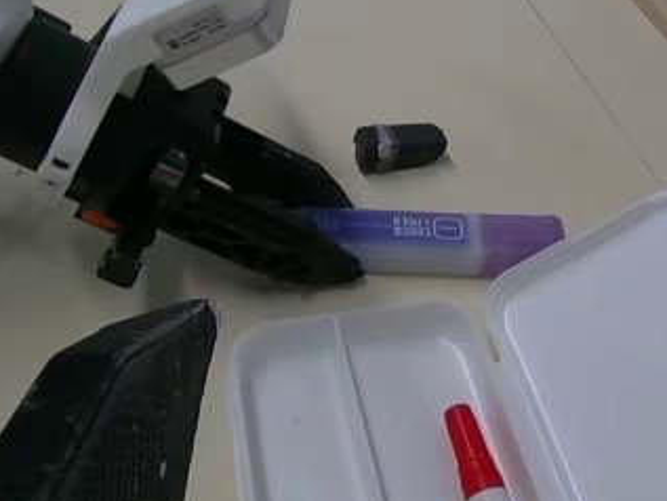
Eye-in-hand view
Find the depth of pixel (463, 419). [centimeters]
27.5
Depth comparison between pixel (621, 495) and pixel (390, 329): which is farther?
pixel (390, 329)
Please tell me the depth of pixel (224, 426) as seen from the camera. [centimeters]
28.7
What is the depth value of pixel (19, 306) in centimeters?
31.8
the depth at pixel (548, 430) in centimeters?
27.3
